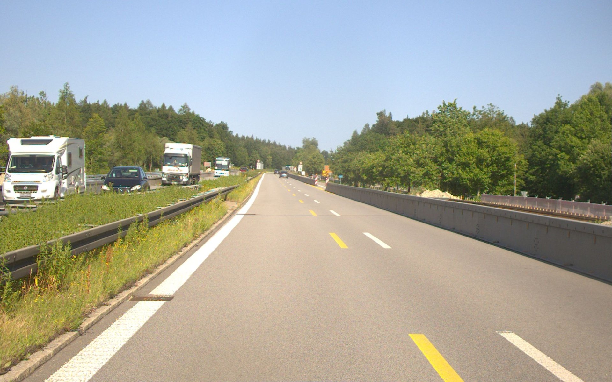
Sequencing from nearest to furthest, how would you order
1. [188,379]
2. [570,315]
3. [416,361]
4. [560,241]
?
[188,379] → [416,361] → [570,315] → [560,241]

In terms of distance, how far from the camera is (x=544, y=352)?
9.39 meters

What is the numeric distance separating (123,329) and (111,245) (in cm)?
536

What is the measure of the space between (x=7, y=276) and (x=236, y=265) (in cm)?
895

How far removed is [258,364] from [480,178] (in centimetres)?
6037

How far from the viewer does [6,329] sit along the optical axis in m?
8.93

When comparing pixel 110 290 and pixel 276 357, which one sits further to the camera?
pixel 110 290

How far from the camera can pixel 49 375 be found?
8255 mm

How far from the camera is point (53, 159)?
154ft

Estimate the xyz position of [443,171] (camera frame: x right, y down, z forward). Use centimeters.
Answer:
(945, -106, 7398)

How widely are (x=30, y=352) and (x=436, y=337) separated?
12.6 ft

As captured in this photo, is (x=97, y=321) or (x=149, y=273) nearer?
(x=97, y=321)

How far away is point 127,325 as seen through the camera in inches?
431

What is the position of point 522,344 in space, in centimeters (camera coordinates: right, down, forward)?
(198, 141, 988)

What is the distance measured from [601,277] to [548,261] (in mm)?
3096

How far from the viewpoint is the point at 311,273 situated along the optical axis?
16.8 m

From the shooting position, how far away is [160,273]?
15.9 m

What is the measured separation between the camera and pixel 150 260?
50.4 ft

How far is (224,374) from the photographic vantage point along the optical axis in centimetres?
834

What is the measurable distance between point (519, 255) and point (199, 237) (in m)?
6.81

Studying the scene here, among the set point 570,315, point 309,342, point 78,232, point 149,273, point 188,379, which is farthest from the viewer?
point 149,273

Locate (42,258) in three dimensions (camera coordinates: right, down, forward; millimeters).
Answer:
(-2739, 748, 11446)

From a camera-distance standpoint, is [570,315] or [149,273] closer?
[570,315]
